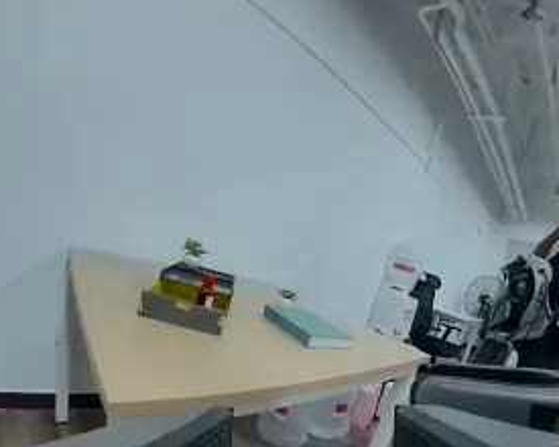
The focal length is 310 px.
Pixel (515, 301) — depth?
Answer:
1.23 m
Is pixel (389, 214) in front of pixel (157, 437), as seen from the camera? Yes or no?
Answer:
no
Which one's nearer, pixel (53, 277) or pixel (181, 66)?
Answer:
pixel (53, 277)
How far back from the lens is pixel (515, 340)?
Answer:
1.06 m
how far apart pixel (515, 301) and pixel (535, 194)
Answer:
5.30 m
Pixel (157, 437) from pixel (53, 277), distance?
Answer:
1.38 m
